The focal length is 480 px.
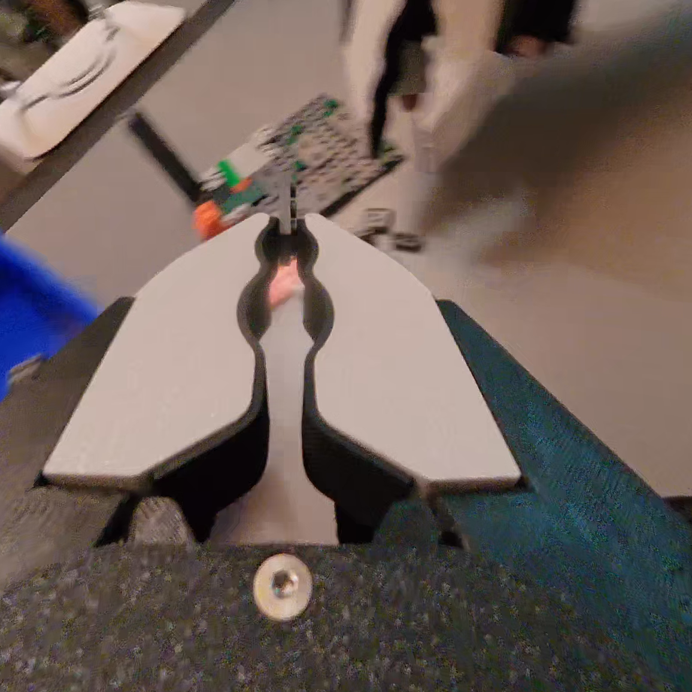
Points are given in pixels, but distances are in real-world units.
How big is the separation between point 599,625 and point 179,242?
304mm

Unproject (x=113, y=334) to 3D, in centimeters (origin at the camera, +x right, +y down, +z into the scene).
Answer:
(-4.1, -0.2, 8.2)

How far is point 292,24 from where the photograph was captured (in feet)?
1.23

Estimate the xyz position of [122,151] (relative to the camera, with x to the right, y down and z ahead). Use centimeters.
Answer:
(-19.4, -16.9, 37.5)

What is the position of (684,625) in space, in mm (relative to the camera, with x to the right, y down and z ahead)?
(34, 28, 61)

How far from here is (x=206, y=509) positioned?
76mm

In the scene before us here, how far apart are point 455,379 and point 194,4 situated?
0.55m

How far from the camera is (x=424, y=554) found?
0.06 m

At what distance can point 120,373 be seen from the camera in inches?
2.99

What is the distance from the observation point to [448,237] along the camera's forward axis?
258 millimetres

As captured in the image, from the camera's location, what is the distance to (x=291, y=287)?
0.882 ft

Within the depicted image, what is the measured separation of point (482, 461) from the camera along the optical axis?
0.07m

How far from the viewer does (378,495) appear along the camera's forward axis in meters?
0.07

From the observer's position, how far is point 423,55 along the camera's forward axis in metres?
0.24
